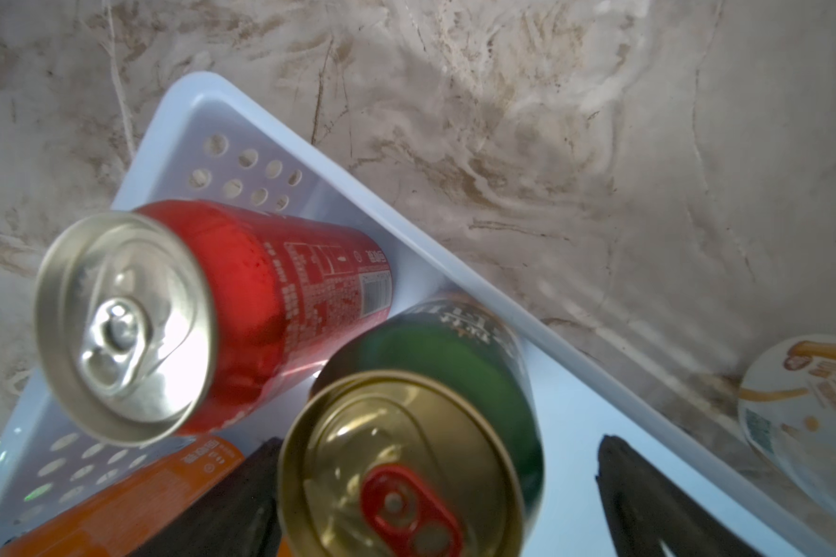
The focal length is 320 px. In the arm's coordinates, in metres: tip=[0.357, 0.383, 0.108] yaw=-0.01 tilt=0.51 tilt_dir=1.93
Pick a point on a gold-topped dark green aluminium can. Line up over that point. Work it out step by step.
Gold-topped dark green aluminium can: at (410, 473)
Where the gripper would land: (448, 453)
Offset right in the picture ≈ -0.002 m
Offset up in the picture ≈ 0.011 m, ignoring height (the point only appears below the landing spot because of the viewpoint)
Picture right, in the arm's axes = (cos(yaw), sin(yaw)) = (cos(-0.01), sin(-0.01)) = (1.000, -0.010)
Picture up, in the arm's axes = (-sin(yaw), cos(yaw)) = (0.010, 1.000)
Move = offset right × picture right + offset up × picture up = -0.002 × (1.000, -0.010) + 0.011 × (0.010, 1.000) = (-0.002, 0.011) m
Goal = tip + move = (0.357, 0.383) + (-0.002, 0.011) = (0.355, 0.394) m
Length of the move = √((-0.002)² + 0.011²) = 0.011 m
Lined up to begin with (within 0.02 m)? 0.011 < 0.02, so yes
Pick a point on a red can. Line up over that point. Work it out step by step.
Red can: at (199, 302)
Where the gripper would land: (448, 453)
Offset right in the picture ≈ -0.054 m
Offset up in the picture ≈ 0.043 m
Picture right, in the arm's axes = (cos(yaw), sin(yaw)) = (cos(-0.01), sin(-0.01)) = (1.000, -0.010)
Picture up, in the arm's axes = (-sin(yaw), cos(yaw)) = (0.010, 1.000)
Move = offset right × picture right + offset up × picture up = -0.054 × (1.000, -0.010) + 0.043 × (0.010, 1.000) = (-0.054, 0.044) m
Goal = tip + move = (0.357, 0.383) + (-0.054, 0.044) = (0.303, 0.427) m
Length of the move = √((-0.054)² + 0.044²) = 0.070 m
Lined up to begin with (within 0.02 m)? 0.070 ≥ 0.02, so no
